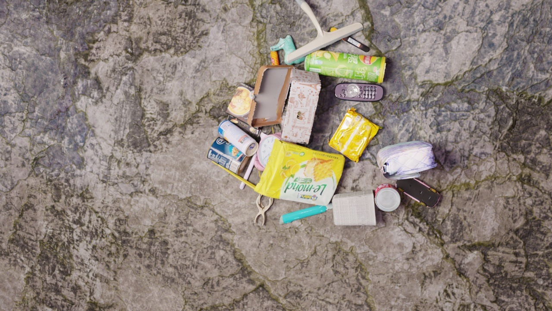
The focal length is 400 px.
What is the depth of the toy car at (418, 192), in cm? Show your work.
Edge pixels: (398, 180), (436, 204)
Actual span parallel to the image plane: about 12.8 cm
Span in the image = sqrt((436 - 398)^2 + (204 - 180)^2) = 45 px
Depth = focal length * actual span / span in the image = 400 * 12.8 / 45 = 113.8 cm
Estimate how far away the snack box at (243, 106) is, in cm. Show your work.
Edge pixels: (240, 83), (257, 137)
Actual span parallel to the image plane: about 17.0 cm
Span in the image = sqrt((257 - 240)^2 + (137 - 83)^2) = 57 px
Depth = focal length * actual span / span in the image = 400 * 17.0 / 57 = 119.3 cm
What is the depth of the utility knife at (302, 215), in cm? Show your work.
Edge pixels: (279, 220), (332, 204)
Actual span parallel to the image plane: about 16.4 cm
Span in the image = sqrt((332 - 279)^2 + (220 - 204)^2) = 55 px
Depth = focal length * actual span / span in the image = 400 * 16.4 / 55 = 119.3 cm
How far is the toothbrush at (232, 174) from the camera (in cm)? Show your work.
Edge pixels: (211, 161), (255, 187)
Actual span parallel to the image plane: about 15.4 cm
Span in the image = sqrt((255 - 211)^2 + (187 - 161)^2) = 51 px
Depth = focal length * actual span / span in the image = 400 * 15.4 / 51 = 120.8 cm
